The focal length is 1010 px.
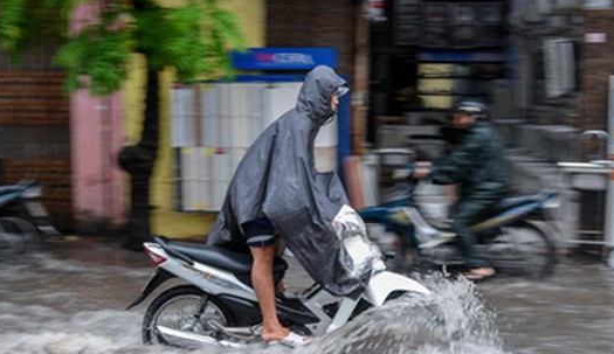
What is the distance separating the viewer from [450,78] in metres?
13.5

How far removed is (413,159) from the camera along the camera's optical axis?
10.0m

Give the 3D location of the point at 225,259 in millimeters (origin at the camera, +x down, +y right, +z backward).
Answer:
(488, -481, -5923)

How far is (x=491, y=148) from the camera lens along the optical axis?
8.09 m

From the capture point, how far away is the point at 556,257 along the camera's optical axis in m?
8.31

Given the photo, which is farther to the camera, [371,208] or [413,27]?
[413,27]

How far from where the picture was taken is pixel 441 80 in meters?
13.5

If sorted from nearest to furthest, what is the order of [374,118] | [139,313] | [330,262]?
[330,262] < [139,313] < [374,118]

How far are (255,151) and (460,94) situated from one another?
797 cm

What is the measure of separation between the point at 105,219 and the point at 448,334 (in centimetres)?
504

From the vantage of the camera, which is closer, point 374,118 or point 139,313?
point 139,313

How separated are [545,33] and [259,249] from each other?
273 inches

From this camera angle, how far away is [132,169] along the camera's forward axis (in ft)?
30.3

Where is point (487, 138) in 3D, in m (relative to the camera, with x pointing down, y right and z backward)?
(-0.31, 1.45, -8.08)

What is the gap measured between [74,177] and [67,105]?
74cm

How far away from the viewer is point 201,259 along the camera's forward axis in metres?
5.93

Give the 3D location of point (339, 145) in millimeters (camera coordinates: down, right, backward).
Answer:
(-311, 324, -9910)

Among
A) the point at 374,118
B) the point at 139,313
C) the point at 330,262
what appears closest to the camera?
the point at 330,262

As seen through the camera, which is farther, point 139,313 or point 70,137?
point 70,137

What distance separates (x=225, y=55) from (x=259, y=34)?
6.54 ft

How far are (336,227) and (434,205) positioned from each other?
2906 mm

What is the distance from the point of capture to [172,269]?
5.92 m

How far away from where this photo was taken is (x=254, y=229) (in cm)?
583
